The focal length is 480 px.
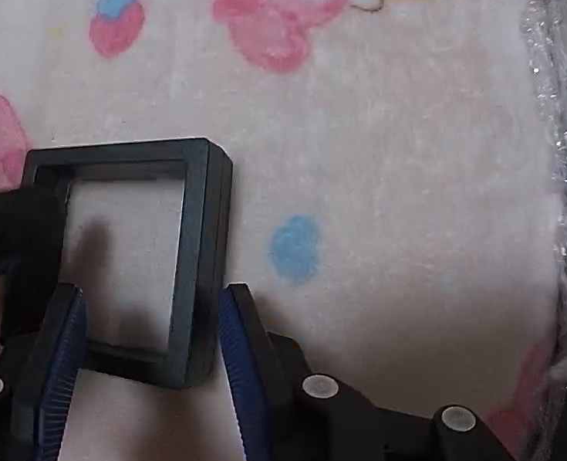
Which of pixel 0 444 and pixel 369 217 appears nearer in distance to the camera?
pixel 0 444

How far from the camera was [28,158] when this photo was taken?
142 mm

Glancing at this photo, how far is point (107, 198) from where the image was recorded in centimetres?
14.7

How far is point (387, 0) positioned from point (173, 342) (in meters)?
0.127

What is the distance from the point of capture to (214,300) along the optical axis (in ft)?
0.438

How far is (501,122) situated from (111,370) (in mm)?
140

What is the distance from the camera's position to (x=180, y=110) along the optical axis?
0.149 metres

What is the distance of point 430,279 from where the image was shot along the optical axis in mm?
132

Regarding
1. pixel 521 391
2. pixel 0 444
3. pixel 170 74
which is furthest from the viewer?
pixel 170 74

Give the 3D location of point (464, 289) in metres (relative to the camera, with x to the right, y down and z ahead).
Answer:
(0.053, 0.018, 0.131)

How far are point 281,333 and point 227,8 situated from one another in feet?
0.358

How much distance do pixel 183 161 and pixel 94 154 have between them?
0.031m

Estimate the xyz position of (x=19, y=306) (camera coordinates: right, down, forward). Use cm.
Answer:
(-7.7, 2.5, 12.6)

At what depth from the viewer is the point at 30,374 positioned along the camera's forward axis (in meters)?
0.071

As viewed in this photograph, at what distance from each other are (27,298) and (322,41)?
0.405 ft

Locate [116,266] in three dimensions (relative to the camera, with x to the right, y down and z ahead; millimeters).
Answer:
(-52, 12, 143)

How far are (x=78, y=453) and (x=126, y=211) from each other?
0.084 meters

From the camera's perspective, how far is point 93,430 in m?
0.137

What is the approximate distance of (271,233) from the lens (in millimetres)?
138

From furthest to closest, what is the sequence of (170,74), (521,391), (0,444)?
(170,74) → (521,391) → (0,444)

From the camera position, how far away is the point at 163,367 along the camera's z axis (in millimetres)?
128

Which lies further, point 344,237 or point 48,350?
point 344,237

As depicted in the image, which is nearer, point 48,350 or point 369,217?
point 48,350
